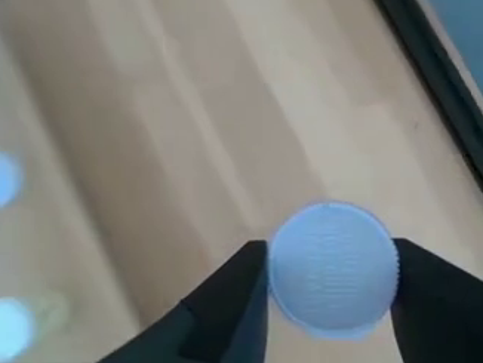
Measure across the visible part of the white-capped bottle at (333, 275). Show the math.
Real span: about 2.7 cm
Endpoints: (333, 202), (333, 338)
Span in the image = 338 - 202 = 136 px
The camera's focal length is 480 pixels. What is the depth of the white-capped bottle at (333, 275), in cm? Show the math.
Distance = focal length * real span / span in the image = 480 * 2.7 / 136 = 9.5 cm
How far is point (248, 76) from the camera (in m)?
0.34
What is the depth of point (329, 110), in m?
0.34
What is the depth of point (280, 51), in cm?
34.7
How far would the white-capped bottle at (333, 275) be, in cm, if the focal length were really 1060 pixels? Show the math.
Distance = focal length * real span / span in the image = 1060 * 2.7 / 136 = 21.0 cm
